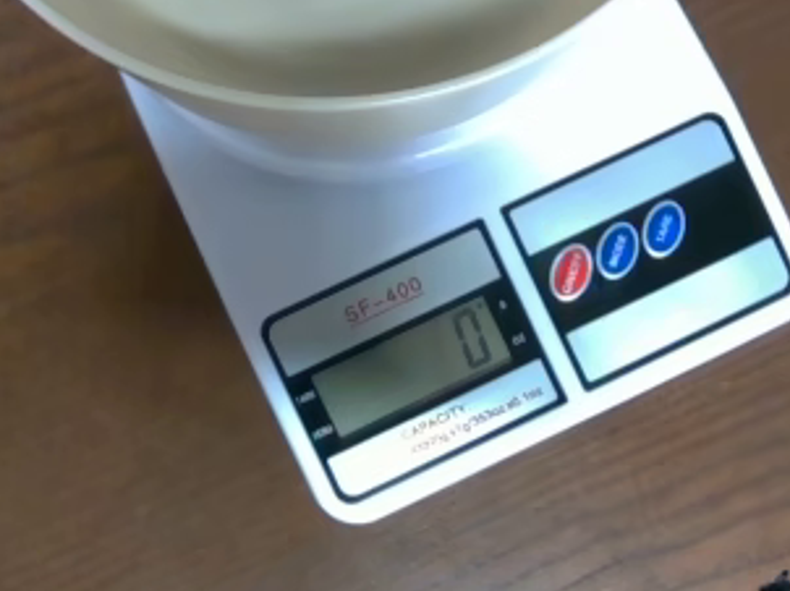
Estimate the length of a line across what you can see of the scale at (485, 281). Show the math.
Physical span ≈ 15.1 cm
Edge pixels: (228, 312), (722, 85)
Span in the image = √((722 − 228)² + (312 − 85)²) = 544 px
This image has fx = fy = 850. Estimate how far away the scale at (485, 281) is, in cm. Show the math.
Distance from the camera = focal length × physical span / span in the image = 850 × 15.1 / 544 = 23.6 cm
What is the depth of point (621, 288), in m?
0.233
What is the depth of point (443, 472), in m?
0.230
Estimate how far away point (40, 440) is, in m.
0.248
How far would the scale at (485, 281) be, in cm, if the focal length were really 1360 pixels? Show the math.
Distance from the camera = focal length × physical span / span in the image = 1360 × 15.1 / 544 = 37.8 cm
